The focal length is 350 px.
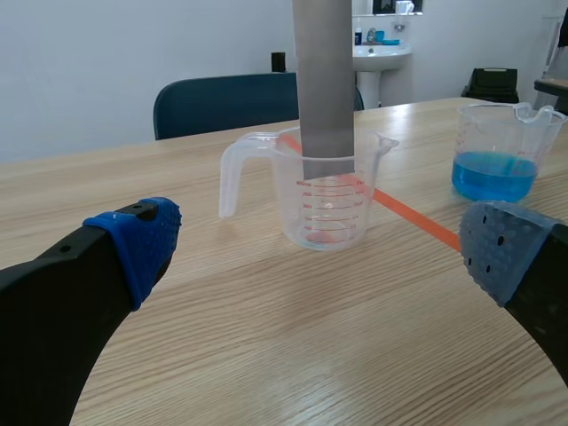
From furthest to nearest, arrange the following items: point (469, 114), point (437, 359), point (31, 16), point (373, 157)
point (31, 16), point (469, 114), point (373, 157), point (437, 359)

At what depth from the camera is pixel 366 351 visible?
7.82 inches

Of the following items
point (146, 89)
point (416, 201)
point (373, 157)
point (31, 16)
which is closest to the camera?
point (373, 157)

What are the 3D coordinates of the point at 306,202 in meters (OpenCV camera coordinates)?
(0.015, -0.012, 0.262)

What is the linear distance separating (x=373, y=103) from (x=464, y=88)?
70.6cm

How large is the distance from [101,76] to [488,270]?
1.271m

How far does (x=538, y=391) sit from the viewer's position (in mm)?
173

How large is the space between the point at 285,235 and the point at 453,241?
0.476 feet

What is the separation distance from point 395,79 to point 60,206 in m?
2.046

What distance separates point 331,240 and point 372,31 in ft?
6.499

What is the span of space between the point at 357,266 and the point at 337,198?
5.7 cm

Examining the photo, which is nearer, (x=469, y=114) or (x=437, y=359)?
(x=437, y=359)

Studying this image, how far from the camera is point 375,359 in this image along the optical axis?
193mm

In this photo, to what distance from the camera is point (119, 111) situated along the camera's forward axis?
3.778 ft

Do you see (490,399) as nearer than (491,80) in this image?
Yes

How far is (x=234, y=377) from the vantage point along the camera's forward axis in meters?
0.185

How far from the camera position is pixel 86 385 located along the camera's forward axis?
0.592ft

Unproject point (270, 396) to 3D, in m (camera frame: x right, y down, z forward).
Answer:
(-0.008, 0.089, 0.175)

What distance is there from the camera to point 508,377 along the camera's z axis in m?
0.181

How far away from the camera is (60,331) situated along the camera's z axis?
6.5 cm

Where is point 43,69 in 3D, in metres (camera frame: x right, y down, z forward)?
(-0.719, -0.444, 1.021)

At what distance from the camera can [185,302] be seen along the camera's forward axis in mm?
237

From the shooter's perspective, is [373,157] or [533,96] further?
[533,96]
